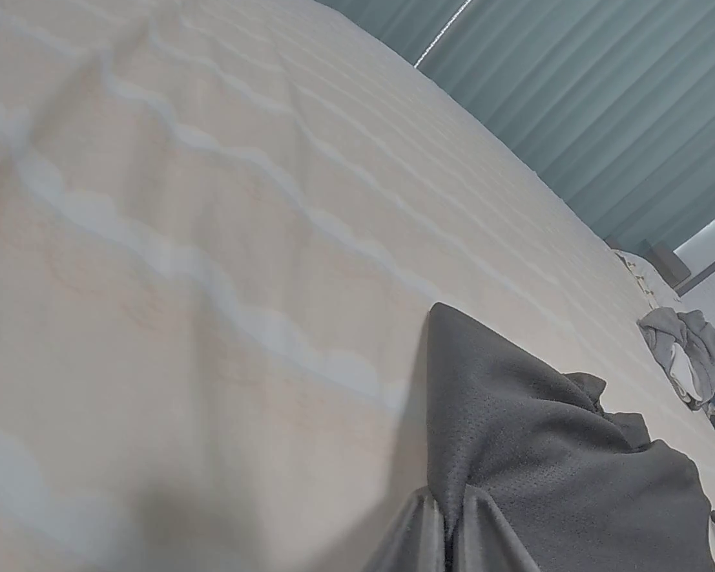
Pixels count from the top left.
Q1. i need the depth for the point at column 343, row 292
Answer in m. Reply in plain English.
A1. Estimated at 0.146 meters.

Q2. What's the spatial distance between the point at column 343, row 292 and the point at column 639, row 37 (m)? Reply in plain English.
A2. ~1.791 meters

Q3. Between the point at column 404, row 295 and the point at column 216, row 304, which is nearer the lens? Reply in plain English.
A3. It's the point at column 216, row 304.

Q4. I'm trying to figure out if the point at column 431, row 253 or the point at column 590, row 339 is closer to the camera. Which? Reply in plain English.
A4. The point at column 431, row 253, by the look of it.

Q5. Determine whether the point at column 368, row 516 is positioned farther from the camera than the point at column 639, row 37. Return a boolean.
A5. false

